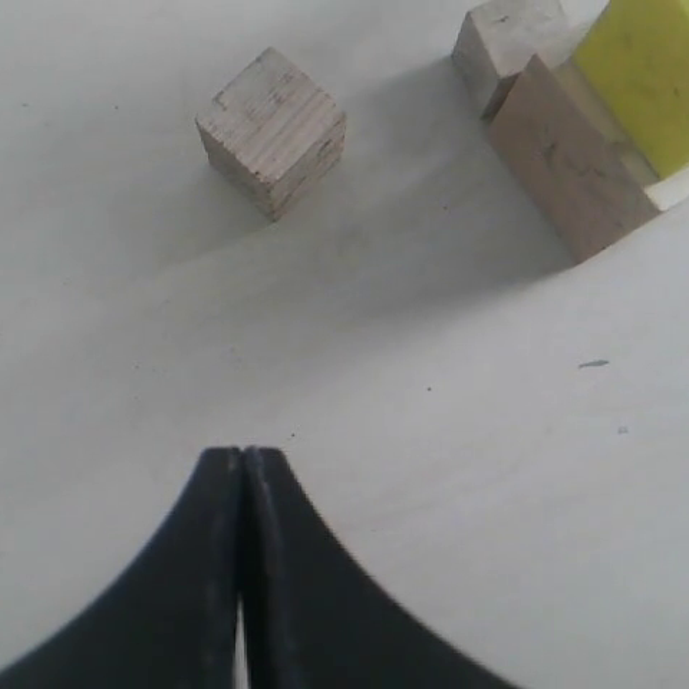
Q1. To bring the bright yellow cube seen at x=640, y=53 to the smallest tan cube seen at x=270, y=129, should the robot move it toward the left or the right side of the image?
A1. left

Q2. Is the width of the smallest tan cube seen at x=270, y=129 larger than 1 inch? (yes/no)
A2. Yes

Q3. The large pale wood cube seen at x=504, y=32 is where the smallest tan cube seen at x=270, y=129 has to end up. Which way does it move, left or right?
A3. right

